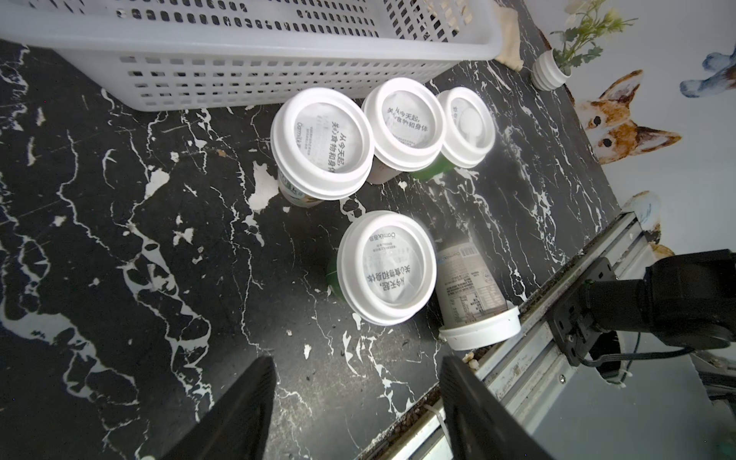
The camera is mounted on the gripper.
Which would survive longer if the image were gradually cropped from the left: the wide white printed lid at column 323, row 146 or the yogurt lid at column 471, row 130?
the yogurt lid
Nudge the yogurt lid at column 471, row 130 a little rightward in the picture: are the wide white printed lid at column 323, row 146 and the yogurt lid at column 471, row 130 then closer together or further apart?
further apart
